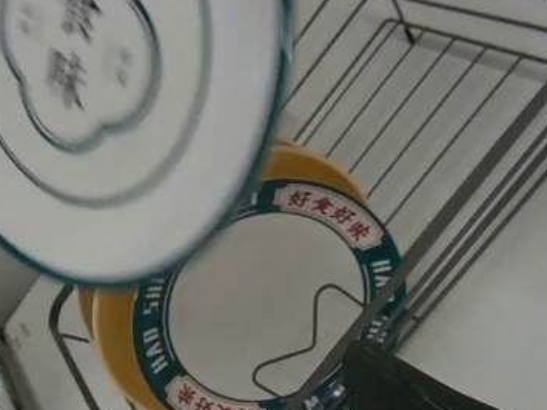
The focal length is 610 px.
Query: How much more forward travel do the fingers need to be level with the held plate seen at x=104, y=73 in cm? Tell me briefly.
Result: The approach-axis offset between the TCP and the held plate seen at x=104, y=73 is 9.7 cm.
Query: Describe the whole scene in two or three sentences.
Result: A wire rack stands on a pale surface and holds round dishware, including a white plate with a decorated dark teal band and something yellow-orange behind it. A blurry white plate with a teal rim and dark characters fills the upper left, close to the camera. A black object, probably part of the gripper, shows at the lower right edge.
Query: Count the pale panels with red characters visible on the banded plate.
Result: Two
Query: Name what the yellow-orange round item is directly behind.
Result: The white plate with the teal band
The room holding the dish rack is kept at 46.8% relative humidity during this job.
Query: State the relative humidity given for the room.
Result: 46.8%
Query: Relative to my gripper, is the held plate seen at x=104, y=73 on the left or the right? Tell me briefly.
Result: The lateral correction needed for the held plate seen at x=104, y=73 is to the left.
